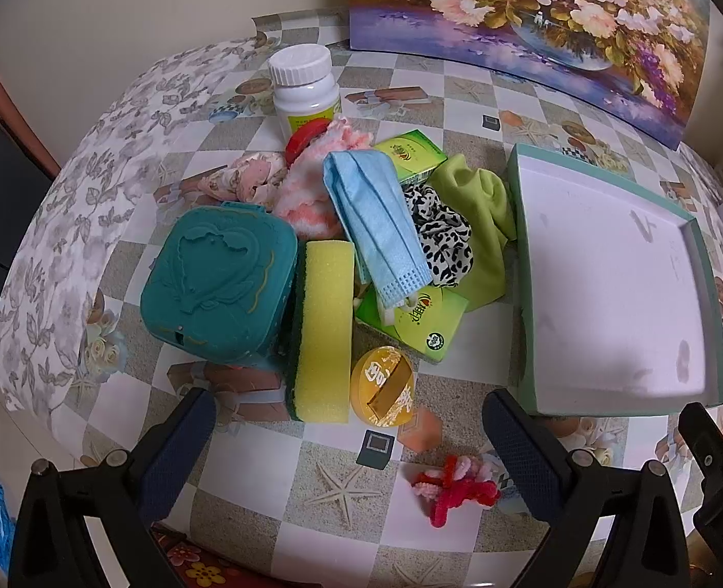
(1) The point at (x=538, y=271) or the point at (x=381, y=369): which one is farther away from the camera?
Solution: the point at (x=538, y=271)
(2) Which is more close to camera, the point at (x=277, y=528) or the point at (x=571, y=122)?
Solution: the point at (x=277, y=528)
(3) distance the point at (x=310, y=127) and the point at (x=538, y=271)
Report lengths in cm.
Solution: 21.9 cm
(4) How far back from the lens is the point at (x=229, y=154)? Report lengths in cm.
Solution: 29.4 cm
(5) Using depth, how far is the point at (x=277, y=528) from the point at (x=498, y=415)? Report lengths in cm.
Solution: 17.4 cm
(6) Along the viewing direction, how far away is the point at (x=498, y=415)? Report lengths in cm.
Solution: 9.3 cm
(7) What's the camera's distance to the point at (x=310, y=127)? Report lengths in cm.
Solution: 23.0 cm
